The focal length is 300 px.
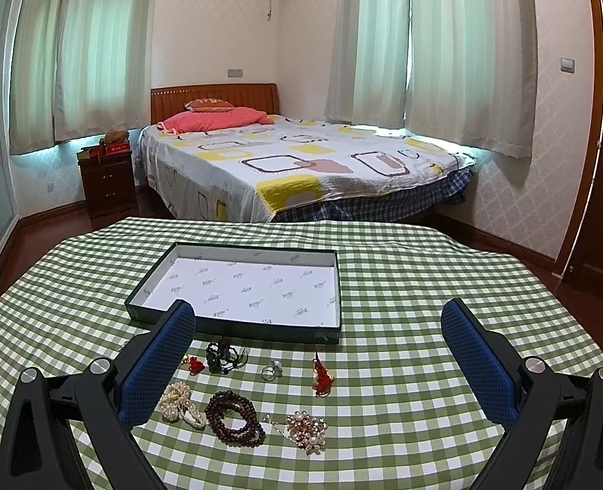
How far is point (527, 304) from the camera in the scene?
0.44 meters

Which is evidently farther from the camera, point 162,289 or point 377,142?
point 377,142

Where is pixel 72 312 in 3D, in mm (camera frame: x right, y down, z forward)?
(-414, 131, 413)

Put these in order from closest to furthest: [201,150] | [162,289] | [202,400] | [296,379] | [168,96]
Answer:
[202,400] → [296,379] → [162,289] → [201,150] → [168,96]

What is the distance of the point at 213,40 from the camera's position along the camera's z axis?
7.635 ft

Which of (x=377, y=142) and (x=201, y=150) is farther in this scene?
(x=377, y=142)

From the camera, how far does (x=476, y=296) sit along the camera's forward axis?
1.585 ft

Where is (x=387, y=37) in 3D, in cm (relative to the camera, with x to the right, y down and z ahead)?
(58.5, -143.1, 164.4)

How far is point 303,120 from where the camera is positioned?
9.005 feet

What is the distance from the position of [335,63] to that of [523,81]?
58.55 inches

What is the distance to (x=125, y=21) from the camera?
166.4 centimetres

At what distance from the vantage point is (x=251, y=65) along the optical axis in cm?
268.6

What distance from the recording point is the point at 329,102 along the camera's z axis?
2.30 metres

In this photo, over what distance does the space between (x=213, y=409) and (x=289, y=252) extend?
13.40 inches

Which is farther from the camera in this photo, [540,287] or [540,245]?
[540,245]

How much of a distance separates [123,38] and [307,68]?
177.8 centimetres

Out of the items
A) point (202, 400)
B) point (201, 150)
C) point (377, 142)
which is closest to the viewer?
point (202, 400)

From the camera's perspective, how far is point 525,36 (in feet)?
3.19

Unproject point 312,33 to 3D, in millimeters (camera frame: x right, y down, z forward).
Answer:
(74, -1986, 2311)

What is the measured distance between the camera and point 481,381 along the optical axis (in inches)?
2.94

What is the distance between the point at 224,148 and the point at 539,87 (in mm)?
1770

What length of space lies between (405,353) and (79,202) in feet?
9.21

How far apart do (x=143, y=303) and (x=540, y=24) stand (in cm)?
213.6
